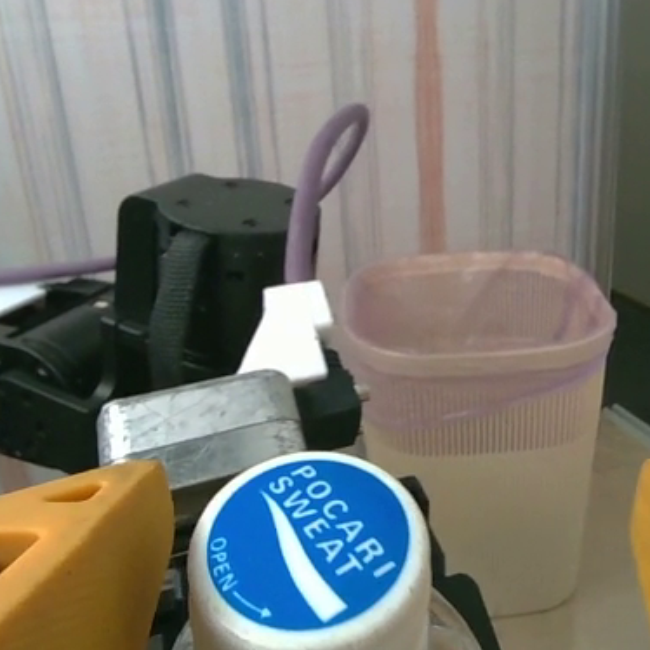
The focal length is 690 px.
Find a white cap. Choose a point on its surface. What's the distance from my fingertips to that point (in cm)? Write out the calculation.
Where the fingertips would meet: pixel (402, 493), depth ≈ 9.4 cm
White cap: pixel (310, 572), depth ≈ 8.3 cm
Forward = object depth - fingertip depth = 8.3 - 9.4 = -1.1 cm
Right of the fingertips ≈ -1.1 cm
Down from the fingertips ≈ 0.6 cm
Straight-line distance = √(forward² + right² + down²) = √((-1.1)² + (-1.1)² + 0.6²) = 1.7 cm
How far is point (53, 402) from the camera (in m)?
0.259
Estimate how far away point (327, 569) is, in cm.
8.4
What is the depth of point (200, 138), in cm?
73.9
